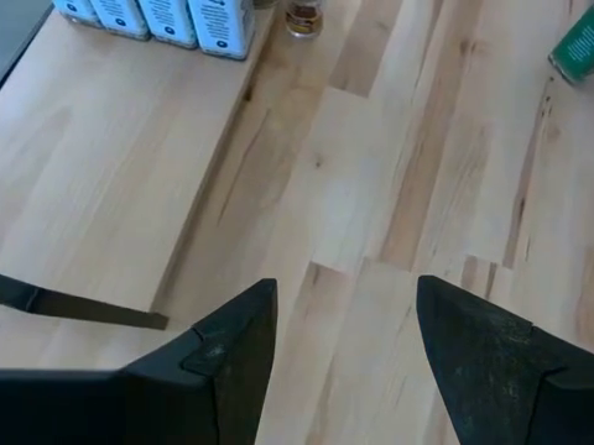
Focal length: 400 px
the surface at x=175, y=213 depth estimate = 12 in
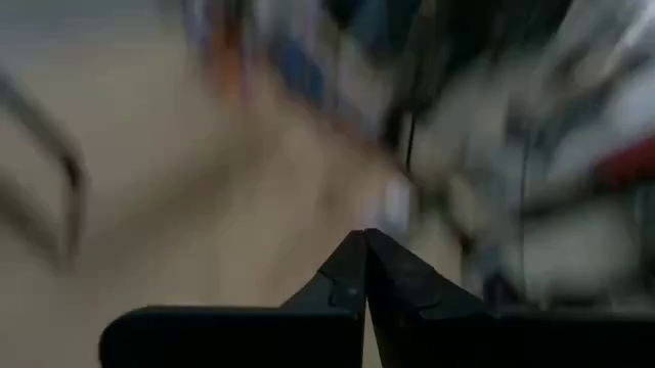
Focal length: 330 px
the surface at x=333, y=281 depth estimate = 3 in
